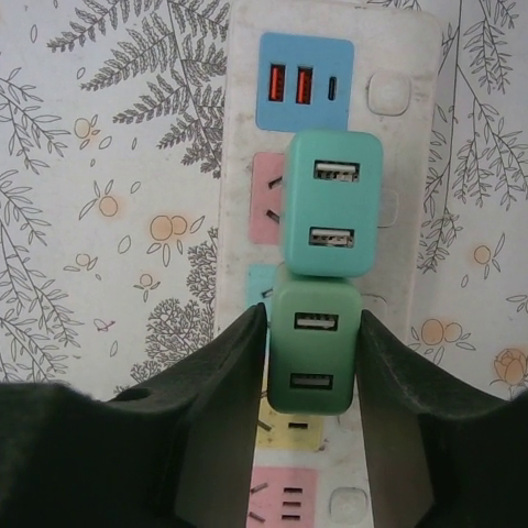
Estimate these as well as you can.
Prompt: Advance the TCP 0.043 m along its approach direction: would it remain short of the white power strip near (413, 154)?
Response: Yes

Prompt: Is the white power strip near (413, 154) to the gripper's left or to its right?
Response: Right, that's it.

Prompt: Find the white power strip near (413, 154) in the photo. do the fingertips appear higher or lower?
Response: In the photo, the fingertips appear lower than the white power strip near (413, 154).

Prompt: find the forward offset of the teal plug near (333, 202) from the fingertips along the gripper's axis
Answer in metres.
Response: 0.006 m from the fingertips.

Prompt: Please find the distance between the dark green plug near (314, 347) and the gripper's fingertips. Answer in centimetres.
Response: Around 2.6 cm, I'd say.

